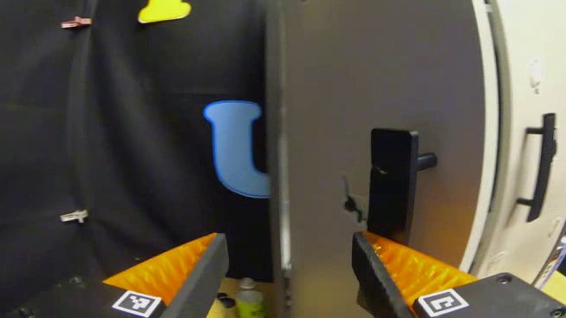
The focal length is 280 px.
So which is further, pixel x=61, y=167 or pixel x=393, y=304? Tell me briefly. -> My answer is pixel x=61, y=167.
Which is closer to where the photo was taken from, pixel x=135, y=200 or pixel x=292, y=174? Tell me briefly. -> Closer: pixel x=292, y=174
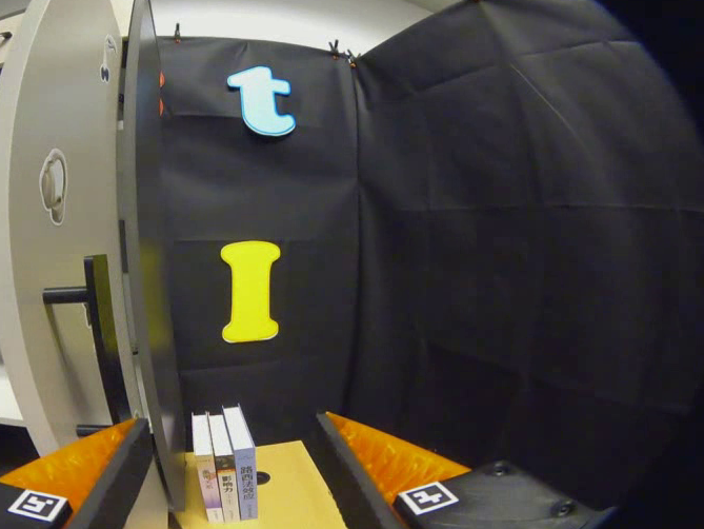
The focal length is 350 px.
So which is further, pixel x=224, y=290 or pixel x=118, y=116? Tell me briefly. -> My answer is pixel x=224, y=290.
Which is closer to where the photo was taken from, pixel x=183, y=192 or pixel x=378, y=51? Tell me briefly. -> Closer: pixel x=183, y=192
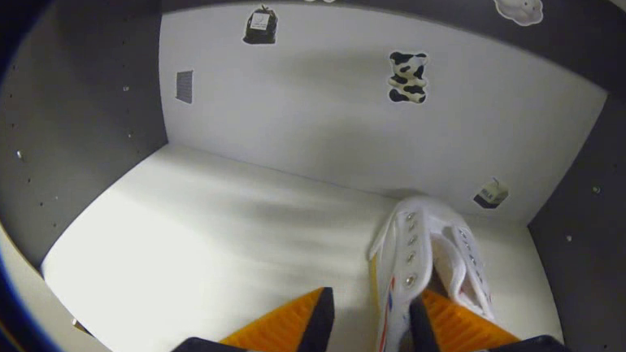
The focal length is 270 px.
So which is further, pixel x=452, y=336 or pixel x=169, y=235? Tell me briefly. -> My answer is pixel x=169, y=235.
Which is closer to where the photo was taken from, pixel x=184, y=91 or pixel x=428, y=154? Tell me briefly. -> Closer: pixel x=428, y=154
